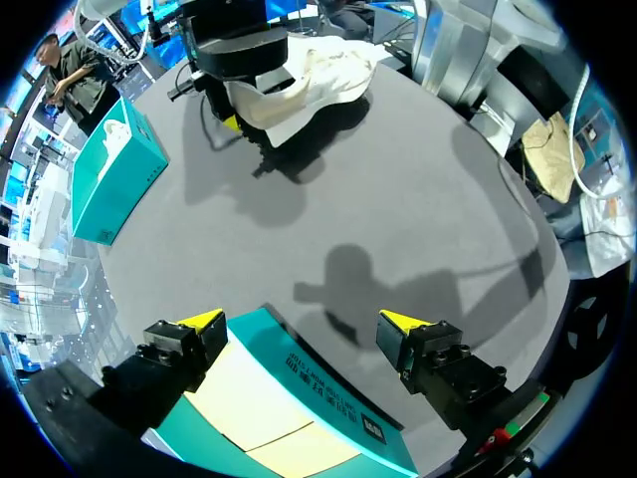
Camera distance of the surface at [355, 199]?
Roughly 345mm.

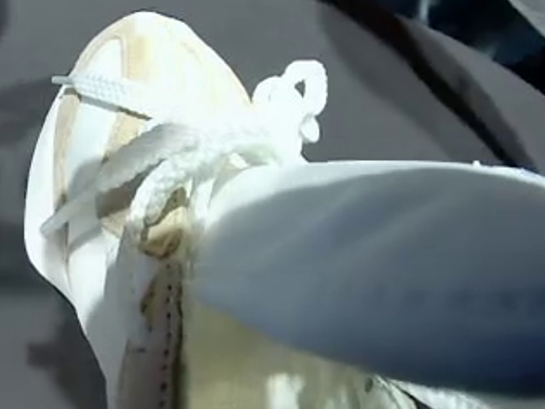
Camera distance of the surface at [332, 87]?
Roughly 318mm.

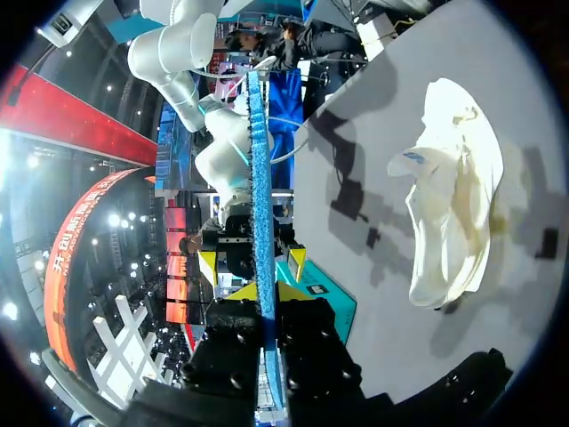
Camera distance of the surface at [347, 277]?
Roughly 478mm.

